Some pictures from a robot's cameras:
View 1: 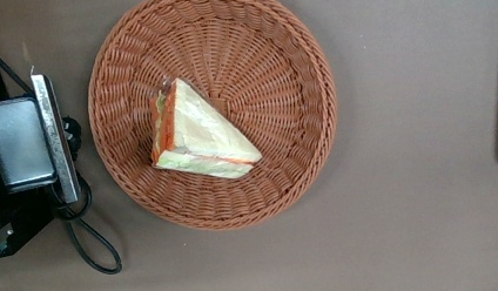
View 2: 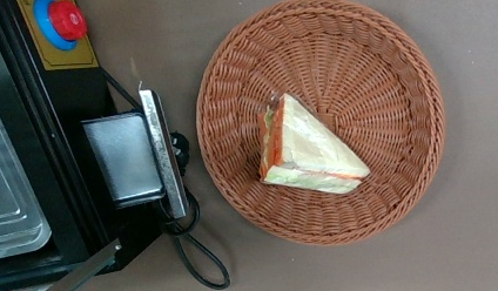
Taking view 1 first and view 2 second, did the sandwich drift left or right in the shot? Right.
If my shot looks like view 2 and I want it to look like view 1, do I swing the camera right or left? Right.
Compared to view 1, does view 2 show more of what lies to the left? Yes.
